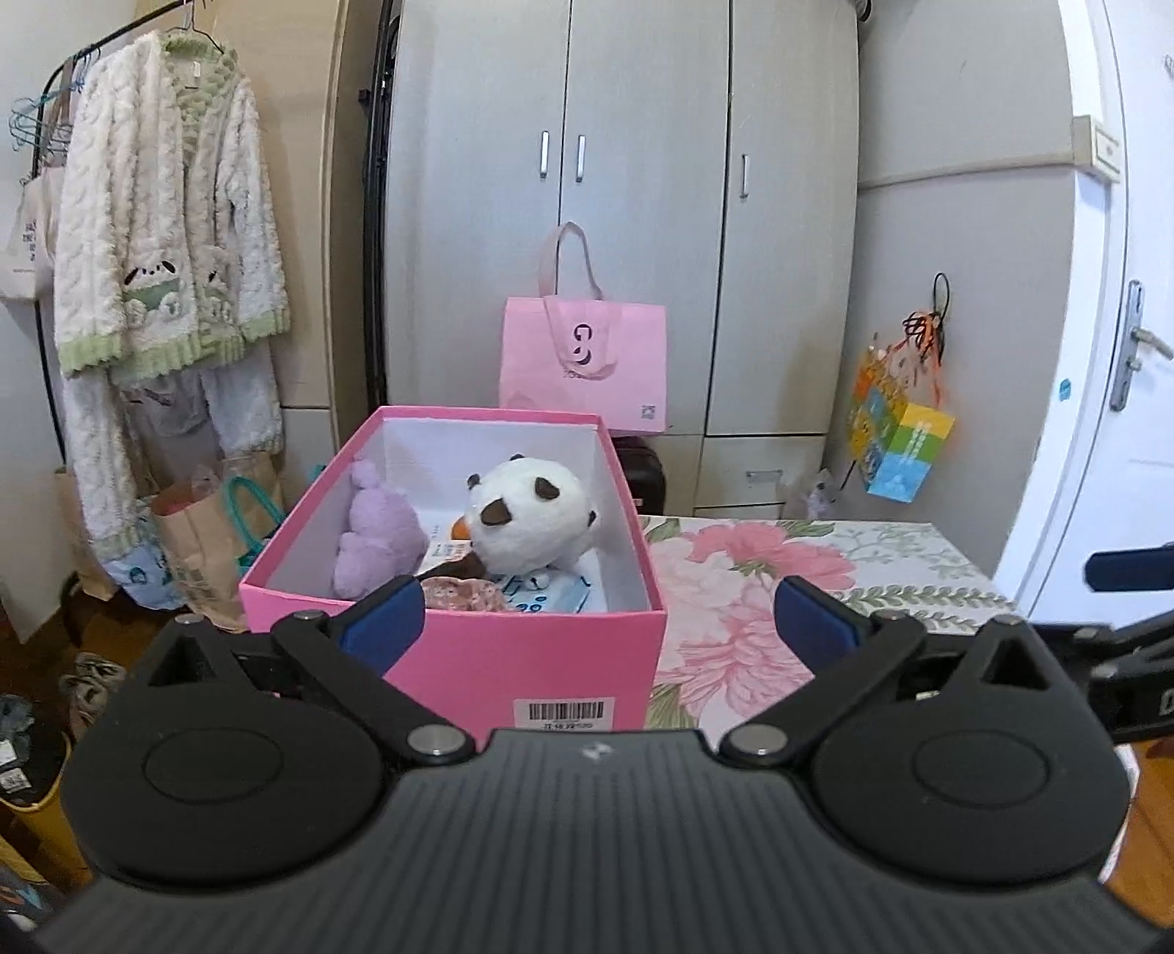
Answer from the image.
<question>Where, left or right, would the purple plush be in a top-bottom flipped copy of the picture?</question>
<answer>left</answer>
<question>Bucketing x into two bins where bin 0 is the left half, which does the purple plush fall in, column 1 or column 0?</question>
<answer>column 0</answer>
